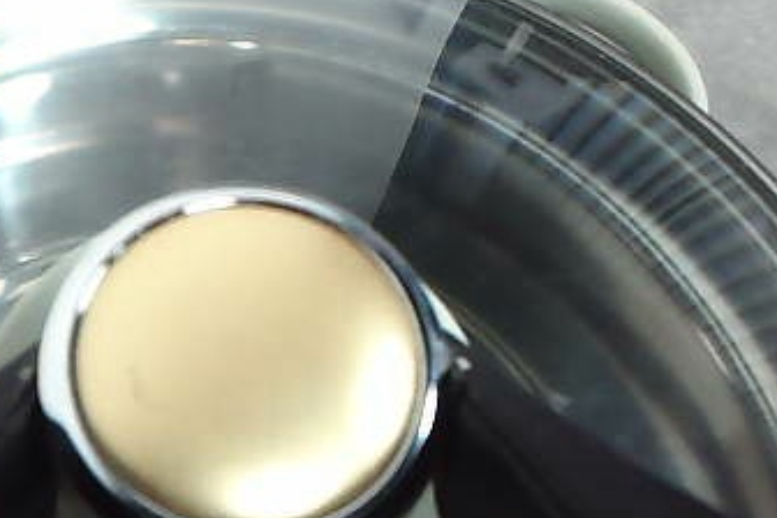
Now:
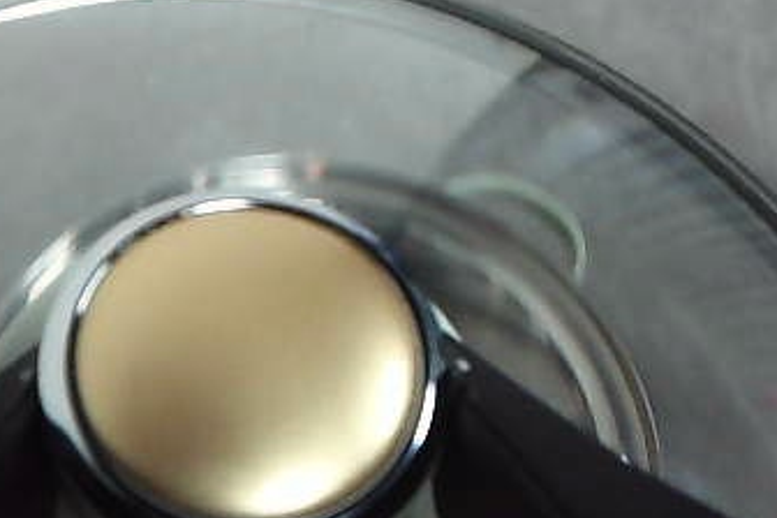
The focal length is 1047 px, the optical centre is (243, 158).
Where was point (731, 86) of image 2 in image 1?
out of view
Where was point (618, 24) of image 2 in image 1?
out of view
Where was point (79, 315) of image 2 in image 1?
moved
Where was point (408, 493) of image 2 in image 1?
on the gripper
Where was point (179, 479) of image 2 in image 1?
moved
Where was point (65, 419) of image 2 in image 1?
moved
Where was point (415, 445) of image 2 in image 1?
moved
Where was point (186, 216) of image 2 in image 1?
moved
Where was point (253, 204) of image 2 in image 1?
moved
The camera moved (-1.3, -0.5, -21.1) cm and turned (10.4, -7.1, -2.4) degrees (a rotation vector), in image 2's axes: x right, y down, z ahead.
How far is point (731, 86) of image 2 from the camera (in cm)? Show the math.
Same point in image 1: out of view, so can't triangulate
Depth by eye: about 67.0 cm
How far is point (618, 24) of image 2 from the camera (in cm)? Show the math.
Same point in image 1: out of view, so can't triangulate
Depth by eye: about 71.3 cm
